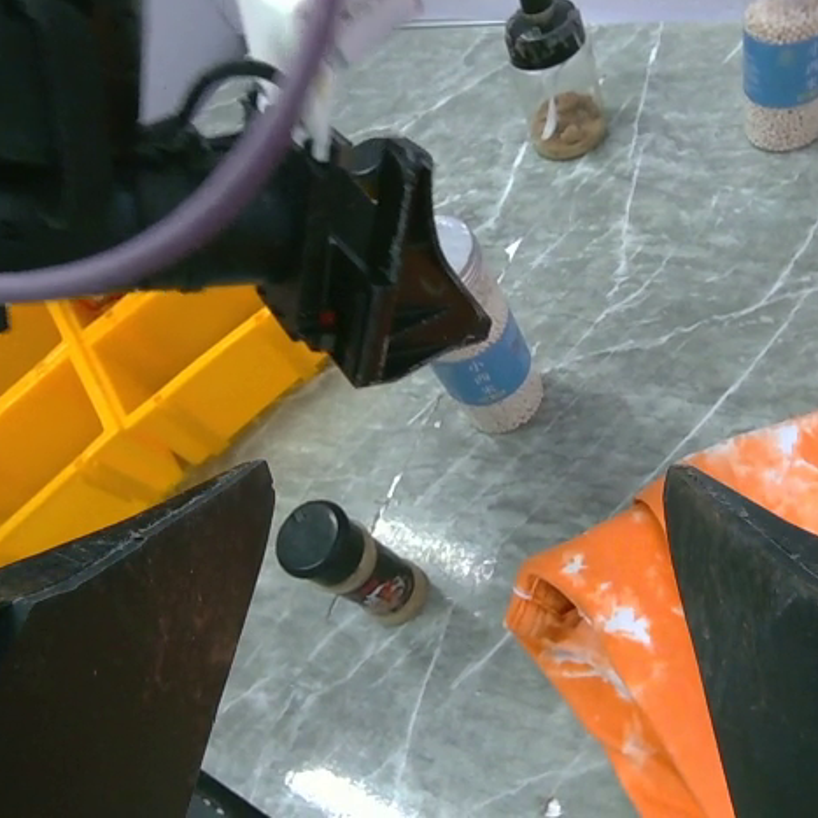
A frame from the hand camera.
The span of the small black-capped bottle at <328, 550> from edge to edge is 3.4 centimetres.
